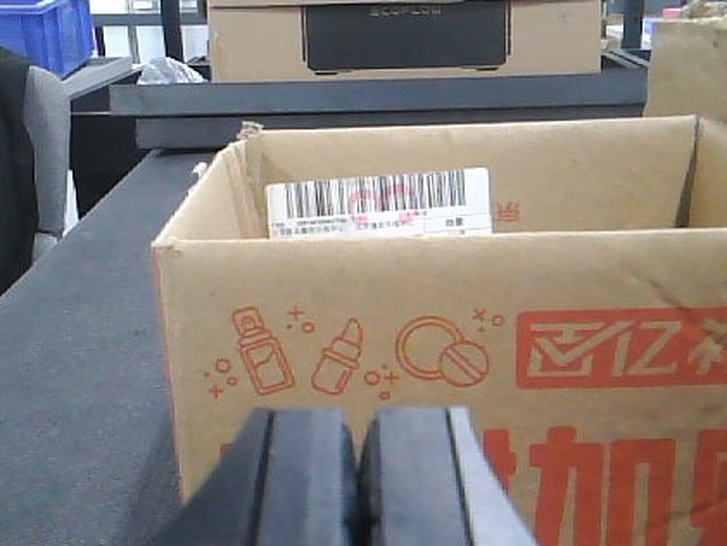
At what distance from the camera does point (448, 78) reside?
100.3 centimetres

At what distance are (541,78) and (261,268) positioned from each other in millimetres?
845

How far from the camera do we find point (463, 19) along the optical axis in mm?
1028

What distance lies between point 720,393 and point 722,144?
0.454ft

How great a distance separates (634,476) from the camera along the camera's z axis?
0.25 metres

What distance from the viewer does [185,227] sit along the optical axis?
25.9 cm

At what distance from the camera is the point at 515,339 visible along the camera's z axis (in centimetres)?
23.5

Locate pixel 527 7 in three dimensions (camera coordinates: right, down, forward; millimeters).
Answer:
(199, -322, 1025)

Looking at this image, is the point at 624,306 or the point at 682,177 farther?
the point at 682,177

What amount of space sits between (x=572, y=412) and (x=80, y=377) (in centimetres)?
34.9

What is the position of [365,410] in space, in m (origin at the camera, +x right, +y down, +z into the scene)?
(0.000, 0.039, 0.247)

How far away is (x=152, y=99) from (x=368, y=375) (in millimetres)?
843

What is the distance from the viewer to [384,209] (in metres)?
0.37

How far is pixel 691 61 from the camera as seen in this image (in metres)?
0.39

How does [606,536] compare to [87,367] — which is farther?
[87,367]

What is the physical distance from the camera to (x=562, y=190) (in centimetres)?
37.6

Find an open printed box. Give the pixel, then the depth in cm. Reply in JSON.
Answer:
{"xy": [534, 365], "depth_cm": 23.8}

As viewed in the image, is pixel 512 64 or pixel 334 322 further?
pixel 512 64
